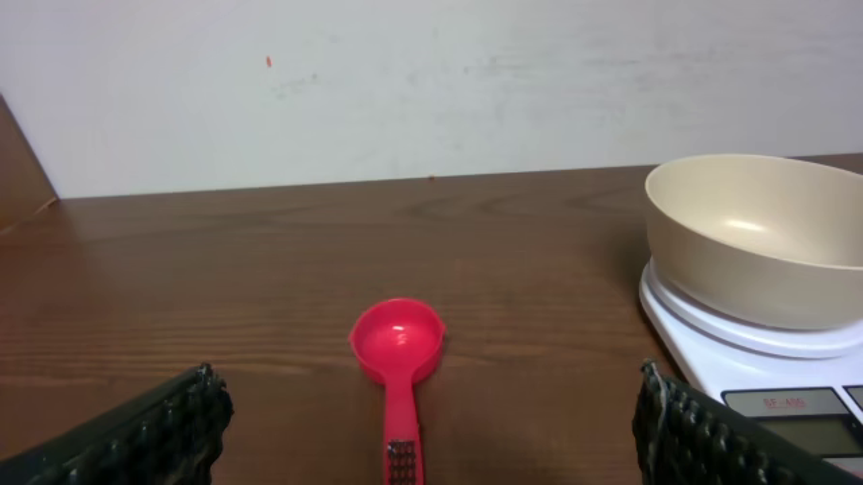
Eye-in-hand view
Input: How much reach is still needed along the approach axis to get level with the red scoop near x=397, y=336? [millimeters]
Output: Approximately 197 mm.
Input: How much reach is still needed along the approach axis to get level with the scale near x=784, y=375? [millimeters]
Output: Approximately 134 mm.
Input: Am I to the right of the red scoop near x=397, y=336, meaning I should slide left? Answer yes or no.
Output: yes
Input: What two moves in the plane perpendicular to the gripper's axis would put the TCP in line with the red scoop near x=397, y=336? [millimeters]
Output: Move the gripper 28 mm left and 138 mm down.
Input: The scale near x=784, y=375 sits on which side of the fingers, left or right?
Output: I'd say right.
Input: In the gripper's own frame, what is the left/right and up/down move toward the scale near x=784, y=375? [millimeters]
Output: Aligning the claw with the scale near x=784, y=375 in the tool frame takes 216 mm right and 118 mm down.
